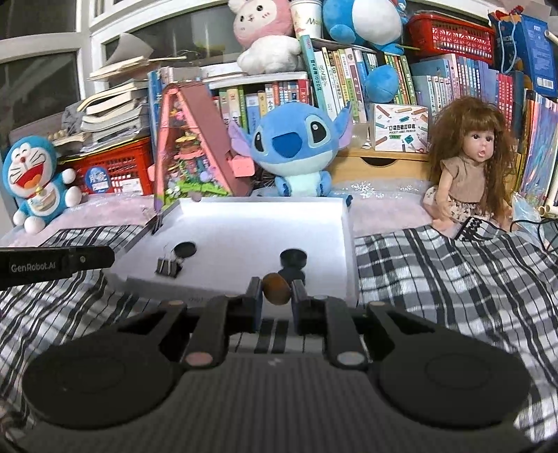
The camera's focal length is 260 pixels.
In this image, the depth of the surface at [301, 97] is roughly 455 mm.
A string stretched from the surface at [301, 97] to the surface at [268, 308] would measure 388 mm.
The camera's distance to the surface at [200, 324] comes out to 71 mm.
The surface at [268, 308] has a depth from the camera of 244 mm.
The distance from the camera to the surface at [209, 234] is 393 mm.
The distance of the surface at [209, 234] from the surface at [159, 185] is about 163 mm.
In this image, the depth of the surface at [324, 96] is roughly 487 mm.
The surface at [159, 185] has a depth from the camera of 460 mm.
